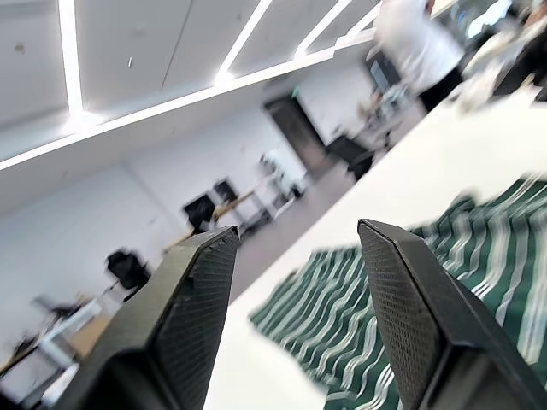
**Let me know how far beyond the point at (385, 305) the point at (478, 291) sits along the viewing direction. [centimeters] A rough figure will do.**
18 centimetres

**Need to know the nearer one: the point at (289, 329) or the point at (505, 390).**
The point at (505, 390)

**Is the point at (411, 326) farther from the camera than the point at (501, 270), or is it the other way around?**
The point at (501, 270)

**Find the distance between the point at (520, 288) and the camera. [centimeters] A rough figure will do.**
23 centimetres

